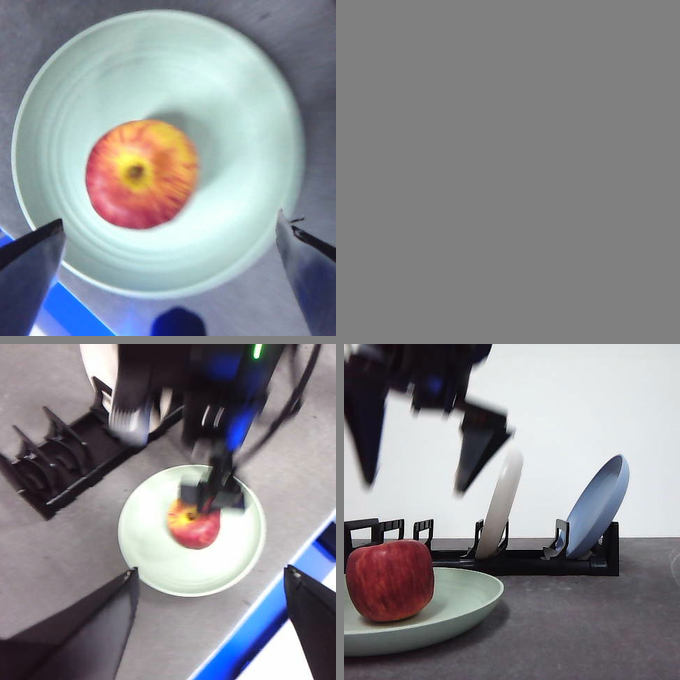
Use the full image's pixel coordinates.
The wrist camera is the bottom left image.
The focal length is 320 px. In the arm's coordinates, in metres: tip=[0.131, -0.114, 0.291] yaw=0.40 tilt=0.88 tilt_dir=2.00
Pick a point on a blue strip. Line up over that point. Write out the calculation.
Blue strip: pixel (262, 613)
Spot straight below the gripper: (221, 654)
Error right in the image ≈ 0.055 m
Error up in the image ≈ 0.048 m
Image right, in the arm's axes = (cos(yaw), sin(yaw)) = (cos(0.40), sin(0.40)) = (0.921, 0.389)
Image up, in the arm's axes = (-sin(yaw), cos(yaw)) = (-0.389, 0.921)
Move = error right · image right + error up · image up = 0.055 · (0.921, 0.389) + 0.048 · (-0.389, 0.921) = (0.032, 0.066) m
New position = tip + move = (0.131, -0.114) + (0.032, 0.066) = (0.163, -0.048) m
Length of the move = √(0.032² + 0.066²) = 0.073 m
Lined up to begin with (within 0.02 m)? 0.073 ≥ 0.02, so no
